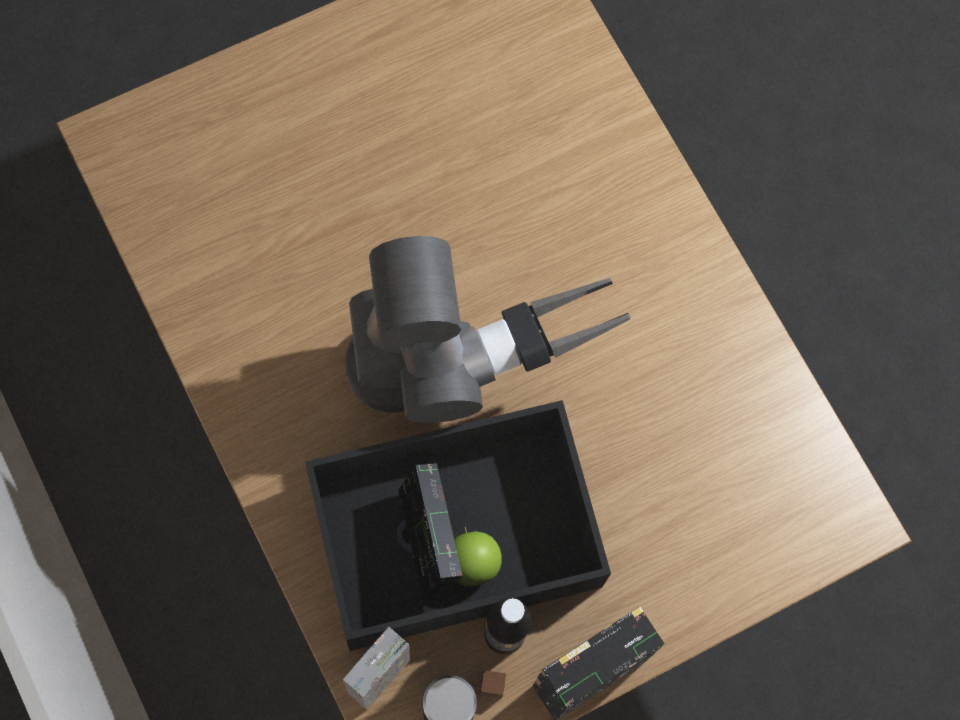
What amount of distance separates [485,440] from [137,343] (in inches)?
41.12

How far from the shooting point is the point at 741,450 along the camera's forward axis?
2501 millimetres

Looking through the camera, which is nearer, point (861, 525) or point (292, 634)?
point (861, 525)

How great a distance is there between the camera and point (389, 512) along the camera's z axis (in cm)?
245.2

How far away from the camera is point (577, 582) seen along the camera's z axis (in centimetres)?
231.5

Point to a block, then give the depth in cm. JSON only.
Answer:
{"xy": [492, 684], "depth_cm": 234.6}

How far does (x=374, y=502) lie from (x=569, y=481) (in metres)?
0.290

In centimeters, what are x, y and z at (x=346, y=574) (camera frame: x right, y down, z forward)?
(-19.5, 31.4, 242.3)

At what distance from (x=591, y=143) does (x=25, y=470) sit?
46.69 inches

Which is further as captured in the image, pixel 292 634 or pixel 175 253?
pixel 292 634

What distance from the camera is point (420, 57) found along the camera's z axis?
267.6 cm

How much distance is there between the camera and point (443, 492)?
2464 millimetres

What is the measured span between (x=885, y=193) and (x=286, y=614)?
1474 millimetres

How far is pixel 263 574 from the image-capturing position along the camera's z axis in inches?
122.75

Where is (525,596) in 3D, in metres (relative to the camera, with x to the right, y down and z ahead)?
(0.064, 0.331, 2.317)

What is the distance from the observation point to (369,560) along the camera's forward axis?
2.430 m

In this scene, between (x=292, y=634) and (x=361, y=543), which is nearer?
(x=361, y=543)

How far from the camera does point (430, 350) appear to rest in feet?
7.342
